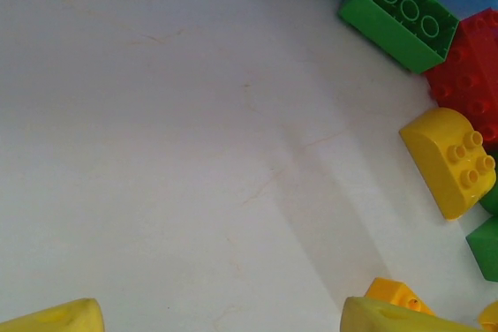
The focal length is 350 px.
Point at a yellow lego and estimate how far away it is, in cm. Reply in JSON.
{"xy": [441, 140], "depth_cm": 19.2}
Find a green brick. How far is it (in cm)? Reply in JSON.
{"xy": [388, 8], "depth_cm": 19.1}
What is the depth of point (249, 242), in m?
0.17
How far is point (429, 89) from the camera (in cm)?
21.9
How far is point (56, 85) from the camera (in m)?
0.15
